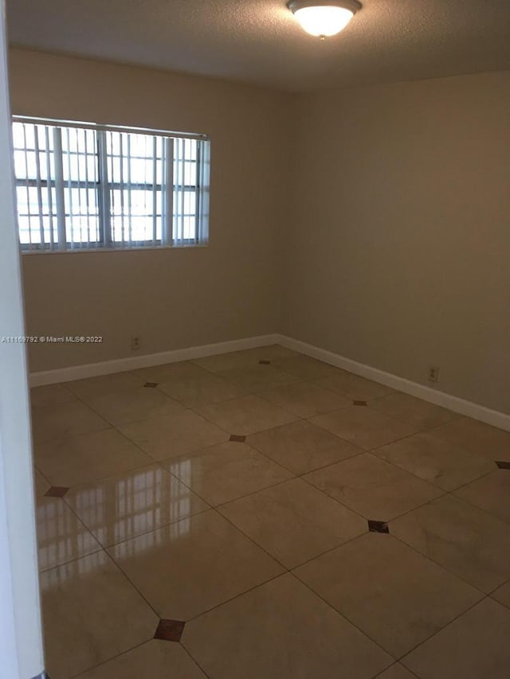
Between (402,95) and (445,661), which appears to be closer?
(445,661)

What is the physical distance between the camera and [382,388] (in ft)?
15.4

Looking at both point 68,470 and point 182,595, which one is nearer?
point 182,595

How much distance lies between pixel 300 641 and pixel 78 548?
1.08 m

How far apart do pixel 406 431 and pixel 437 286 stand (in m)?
1.14

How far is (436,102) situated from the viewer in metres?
4.05

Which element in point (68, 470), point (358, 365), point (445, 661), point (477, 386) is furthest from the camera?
point (358, 365)

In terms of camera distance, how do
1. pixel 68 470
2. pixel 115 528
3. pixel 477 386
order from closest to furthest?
1. pixel 115 528
2. pixel 68 470
3. pixel 477 386

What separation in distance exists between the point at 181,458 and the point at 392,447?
135 centimetres

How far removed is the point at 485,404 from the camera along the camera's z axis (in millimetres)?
4082

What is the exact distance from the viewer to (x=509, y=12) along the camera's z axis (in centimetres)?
251

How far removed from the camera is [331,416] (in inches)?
161

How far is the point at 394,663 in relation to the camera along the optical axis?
2.01 m

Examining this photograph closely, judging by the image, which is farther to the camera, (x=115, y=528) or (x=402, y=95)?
(x=402, y=95)

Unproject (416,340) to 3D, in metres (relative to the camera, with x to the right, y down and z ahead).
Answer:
(1.27, 0.01, 4.47)

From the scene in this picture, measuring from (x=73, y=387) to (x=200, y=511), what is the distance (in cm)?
196

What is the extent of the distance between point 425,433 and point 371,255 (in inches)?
62.4

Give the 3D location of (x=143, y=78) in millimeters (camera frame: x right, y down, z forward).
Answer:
(-841, -1977, 4301)

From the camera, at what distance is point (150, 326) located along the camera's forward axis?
4883mm

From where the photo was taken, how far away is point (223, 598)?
2287 millimetres

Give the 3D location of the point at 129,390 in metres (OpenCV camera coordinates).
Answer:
(-0.97, 0.39, 4.40)

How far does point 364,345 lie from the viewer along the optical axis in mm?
4902

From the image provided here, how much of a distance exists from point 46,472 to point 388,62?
3237 millimetres
